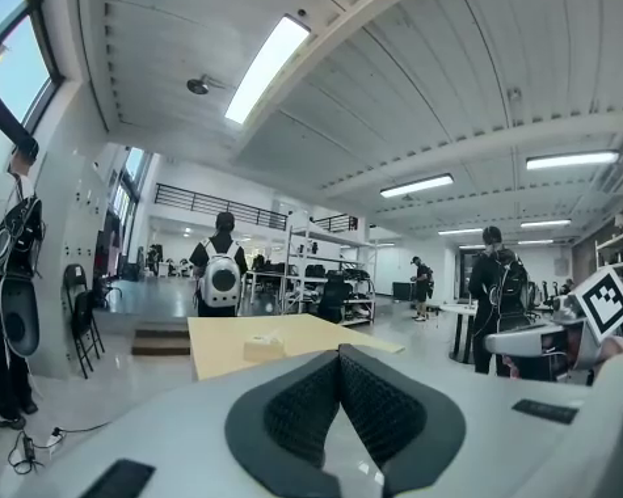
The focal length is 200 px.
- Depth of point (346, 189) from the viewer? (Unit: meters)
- 3.494 m
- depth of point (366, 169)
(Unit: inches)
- 119.7 in
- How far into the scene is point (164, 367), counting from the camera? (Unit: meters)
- 1.704 m
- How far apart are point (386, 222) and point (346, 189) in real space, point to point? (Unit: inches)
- 83.4 in
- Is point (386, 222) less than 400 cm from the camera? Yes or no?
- no
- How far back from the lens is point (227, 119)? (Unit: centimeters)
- 217.4 cm
